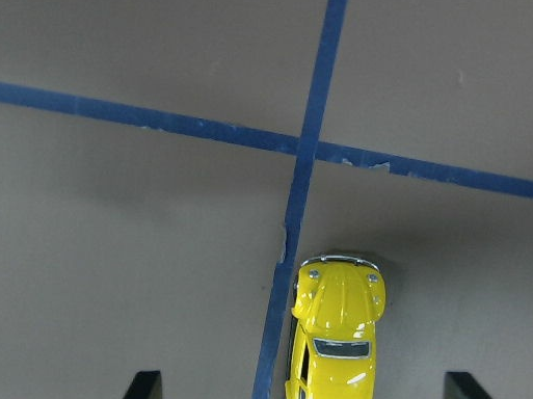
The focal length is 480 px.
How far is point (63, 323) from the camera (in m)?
0.255
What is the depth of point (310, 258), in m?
0.259
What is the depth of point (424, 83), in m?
0.250
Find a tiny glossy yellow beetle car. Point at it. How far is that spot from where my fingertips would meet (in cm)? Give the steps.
Where the fingertips would meet: at (299, 384), depth: about 16.0 cm
Tiny glossy yellow beetle car: at (339, 288), depth: about 23.3 cm
Forward = object depth - fingertip depth = 23.3 - 16.0 = 7.3 cm
Right of the fingertips: about 2.4 cm
Down from the fingertips: about -2.0 cm
Distance = sqrt(forward^2 + right^2 + down^2) = sqrt(7.3^2 + 2.4^2 + (-2.0)^2) = 7.9 cm
